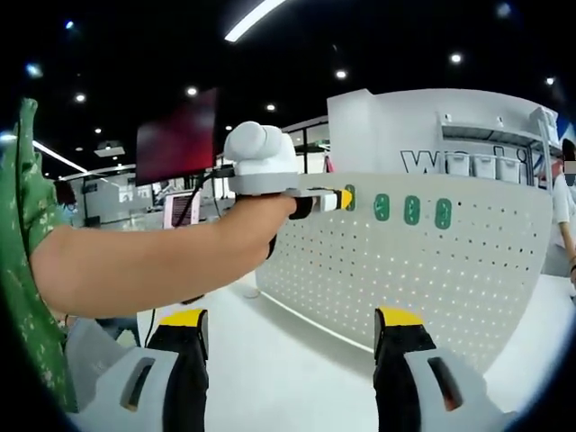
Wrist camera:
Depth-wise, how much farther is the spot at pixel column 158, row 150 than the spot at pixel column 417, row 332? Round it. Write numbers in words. sixty-four centimetres
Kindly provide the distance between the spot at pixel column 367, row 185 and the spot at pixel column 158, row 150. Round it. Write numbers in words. ninety centimetres
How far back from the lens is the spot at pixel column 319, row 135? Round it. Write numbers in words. three hundred sixty-one centimetres
